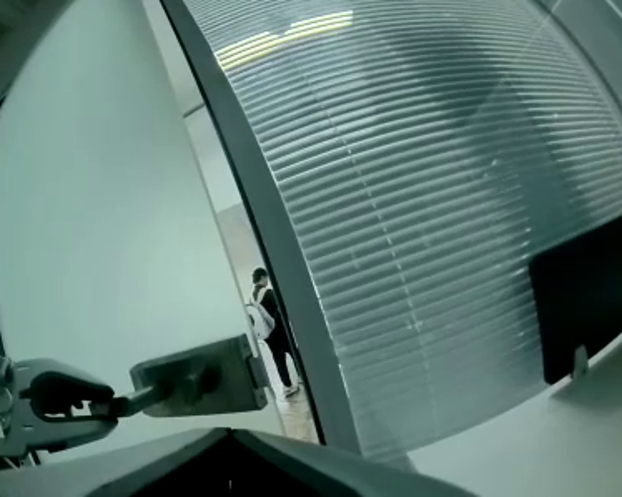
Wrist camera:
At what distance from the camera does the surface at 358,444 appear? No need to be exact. 14in
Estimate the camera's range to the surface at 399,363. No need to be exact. 16in
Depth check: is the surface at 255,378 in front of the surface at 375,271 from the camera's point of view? Yes
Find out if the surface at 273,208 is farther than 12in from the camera Yes
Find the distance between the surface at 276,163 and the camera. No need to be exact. 18in
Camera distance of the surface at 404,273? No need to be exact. 17in
